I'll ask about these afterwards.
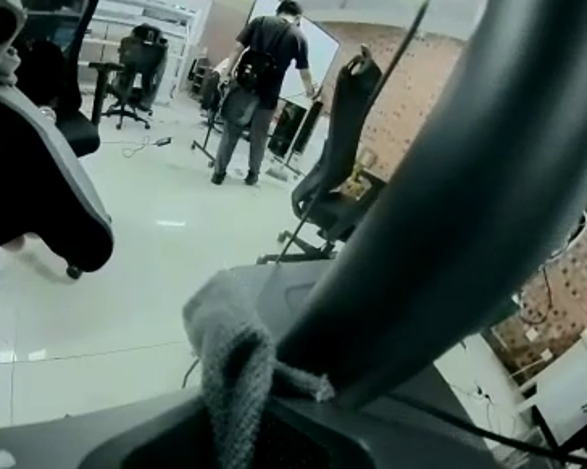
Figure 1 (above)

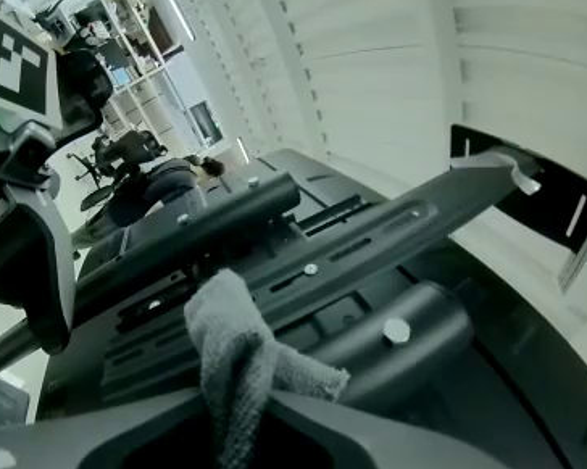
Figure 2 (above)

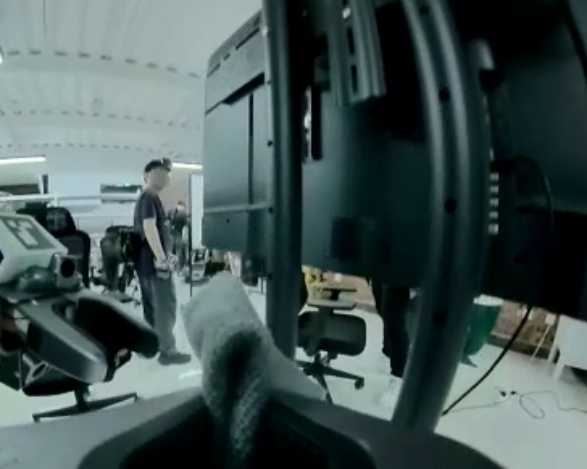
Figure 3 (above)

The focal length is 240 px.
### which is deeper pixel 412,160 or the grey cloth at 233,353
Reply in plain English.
Of pixel 412,160 and the grey cloth at 233,353, the one sitting further away is pixel 412,160.

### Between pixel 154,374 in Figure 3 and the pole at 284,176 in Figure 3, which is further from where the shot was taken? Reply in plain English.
As for the pole at 284,176 in Figure 3 and pixel 154,374 in Figure 3, the farther away is pixel 154,374 in Figure 3.

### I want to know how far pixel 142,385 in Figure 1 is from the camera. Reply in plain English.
The estimated depth of pixel 142,385 in Figure 1 from the camera is 0.5 metres.

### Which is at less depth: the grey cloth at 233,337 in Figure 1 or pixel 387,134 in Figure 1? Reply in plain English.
Between the grey cloth at 233,337 in Figure 1 and pixel 387,134 in Figure 1, the one more in the foreground is the grey cloth at 233,337 in Figure 1.

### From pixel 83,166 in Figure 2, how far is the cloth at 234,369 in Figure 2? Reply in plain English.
Measured in 3D, the distance from pixel 83,166 in Figure 2 to the cloth at 234,369 in Figure 2 is 3.9 metres.

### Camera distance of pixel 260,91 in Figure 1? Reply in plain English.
Pixel 260,91 in Figure 1 has a depth from the camera of 1.8 metres.

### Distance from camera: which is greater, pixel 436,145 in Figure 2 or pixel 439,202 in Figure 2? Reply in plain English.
As for pixel 436,145 in Figure 2 and pixel 439,202 in Figure 2, the farther away is pixel 436,145 in Figure 2.

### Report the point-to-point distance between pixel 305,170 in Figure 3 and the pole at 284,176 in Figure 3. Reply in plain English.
From pixel 305,170 in Figure 3 to the pole at 284,176 in Figure 3 it is 0.1 metres.

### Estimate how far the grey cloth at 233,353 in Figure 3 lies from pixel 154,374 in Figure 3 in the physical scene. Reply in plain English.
The actual distance between pixel 154,374 in Figure 3 and the grey cloth at 233,353 in Figure 3 is close to 2.0 metres.

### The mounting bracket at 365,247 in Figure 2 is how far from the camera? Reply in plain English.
Looking through the camera, the mounting bracket at 365,247 in Figure 2 is about 0.2 metres away.

